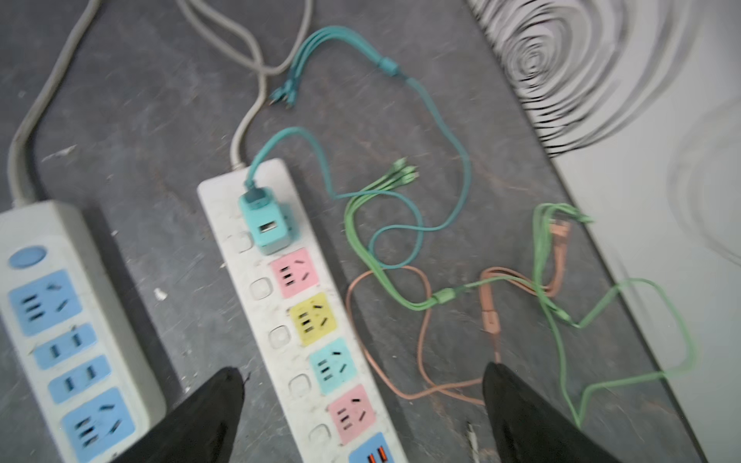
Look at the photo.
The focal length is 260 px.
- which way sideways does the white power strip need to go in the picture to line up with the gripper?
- right
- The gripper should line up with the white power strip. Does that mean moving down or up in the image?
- up
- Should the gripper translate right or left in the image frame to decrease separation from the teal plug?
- left
